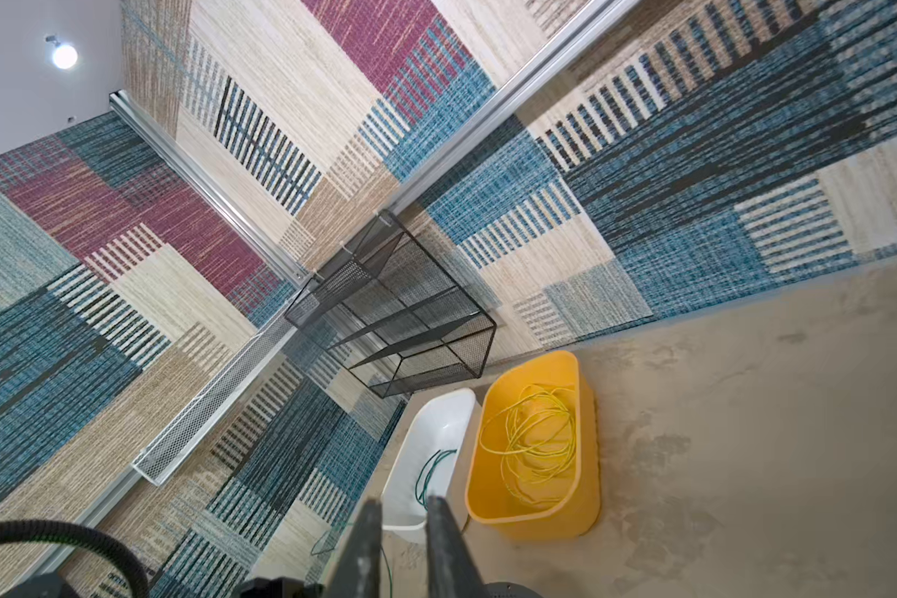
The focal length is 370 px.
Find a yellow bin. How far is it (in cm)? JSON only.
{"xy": [525, 522], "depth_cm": 41.2}
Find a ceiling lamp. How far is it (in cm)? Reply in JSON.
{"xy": [63, 56], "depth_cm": 64.5}
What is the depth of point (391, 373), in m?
1.00
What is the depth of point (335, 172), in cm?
69.0
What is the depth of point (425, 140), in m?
0.57
